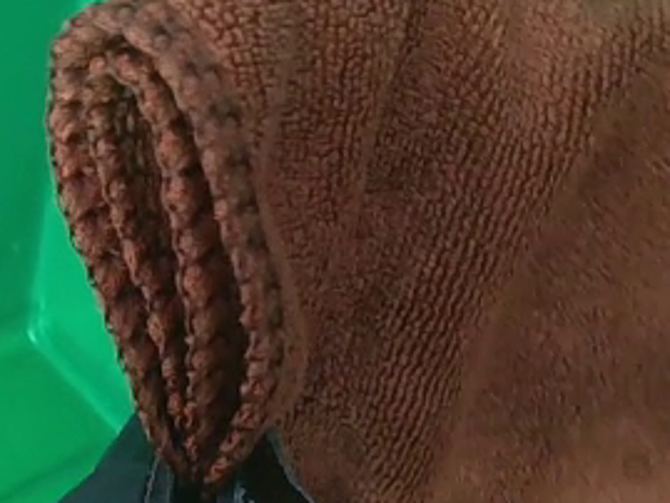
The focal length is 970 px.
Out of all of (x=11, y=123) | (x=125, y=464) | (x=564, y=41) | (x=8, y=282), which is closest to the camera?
(x=125, y=464)

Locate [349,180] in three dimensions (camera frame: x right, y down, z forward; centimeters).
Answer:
(0.2, -0.9, 12.7)

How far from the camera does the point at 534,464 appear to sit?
0.497 ft

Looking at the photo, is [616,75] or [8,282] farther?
[8,282]

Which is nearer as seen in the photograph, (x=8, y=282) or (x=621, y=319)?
(x=621, y=319)

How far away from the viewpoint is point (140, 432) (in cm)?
12.0

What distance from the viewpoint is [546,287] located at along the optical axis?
143 millimetres

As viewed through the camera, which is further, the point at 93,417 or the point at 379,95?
the point at 93,417

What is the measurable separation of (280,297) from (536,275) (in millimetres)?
50

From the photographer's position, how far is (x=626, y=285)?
14.3 centimetres

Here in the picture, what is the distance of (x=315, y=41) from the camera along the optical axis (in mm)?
114

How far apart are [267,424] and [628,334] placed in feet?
0.202

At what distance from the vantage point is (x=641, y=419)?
147 millimetres

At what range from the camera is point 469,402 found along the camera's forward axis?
148 mm

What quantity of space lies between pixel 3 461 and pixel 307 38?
18.1cm

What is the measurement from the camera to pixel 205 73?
0.329ft

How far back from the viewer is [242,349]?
0.106 metres

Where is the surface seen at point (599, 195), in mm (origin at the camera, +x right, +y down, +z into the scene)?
(37, -8, 139)

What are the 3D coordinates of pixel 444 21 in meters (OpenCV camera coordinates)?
(0.014, -0.030, 0.127)

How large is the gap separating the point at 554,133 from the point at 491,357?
0.034 meters

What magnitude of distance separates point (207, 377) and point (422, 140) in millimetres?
46

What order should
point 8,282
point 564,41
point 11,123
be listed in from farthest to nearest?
point 8,282 > point 11,123 > point 564,41
